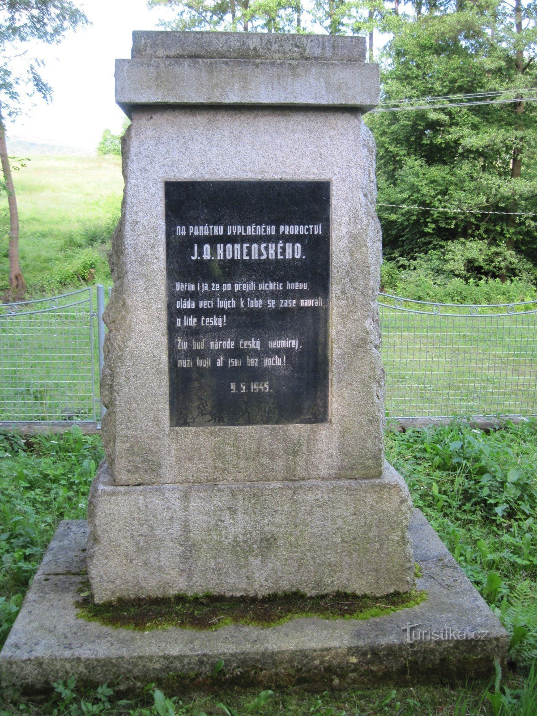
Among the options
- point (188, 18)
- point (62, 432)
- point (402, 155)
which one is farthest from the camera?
point (188, 18)

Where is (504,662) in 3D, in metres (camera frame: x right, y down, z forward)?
(0.92, 1.19, 2.43)

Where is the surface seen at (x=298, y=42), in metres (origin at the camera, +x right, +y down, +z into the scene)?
(0.12, -1.25, 2.47)

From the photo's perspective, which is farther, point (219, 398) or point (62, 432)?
point (62, 432)

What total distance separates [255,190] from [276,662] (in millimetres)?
1822

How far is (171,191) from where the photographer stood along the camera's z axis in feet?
8.13

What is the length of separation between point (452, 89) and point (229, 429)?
18939 millimetres

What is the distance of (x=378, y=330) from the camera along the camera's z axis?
2637 millimetres

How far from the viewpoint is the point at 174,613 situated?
252 centimetres

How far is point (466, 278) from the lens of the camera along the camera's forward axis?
18.5 m

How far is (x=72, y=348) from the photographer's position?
227 inches

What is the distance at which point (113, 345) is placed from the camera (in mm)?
2518

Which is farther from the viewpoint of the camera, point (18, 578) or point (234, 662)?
point (18, 578)

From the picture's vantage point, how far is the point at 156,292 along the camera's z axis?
8.21ft

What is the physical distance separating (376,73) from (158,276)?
1.18 meters

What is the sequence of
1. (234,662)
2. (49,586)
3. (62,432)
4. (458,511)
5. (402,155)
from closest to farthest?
1. (234,662)
2. (49,586)
3. (458,511)
4. (62,432)
5. (402,155)

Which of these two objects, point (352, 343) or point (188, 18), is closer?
point (352, 343)

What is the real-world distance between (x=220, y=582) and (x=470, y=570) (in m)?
1.37

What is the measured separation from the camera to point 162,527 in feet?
8.36

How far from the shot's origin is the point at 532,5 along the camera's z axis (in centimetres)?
1767

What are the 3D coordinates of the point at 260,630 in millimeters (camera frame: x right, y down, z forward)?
(-32, 1057, 2416)

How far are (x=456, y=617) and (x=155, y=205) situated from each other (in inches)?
80.1

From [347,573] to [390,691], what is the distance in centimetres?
47
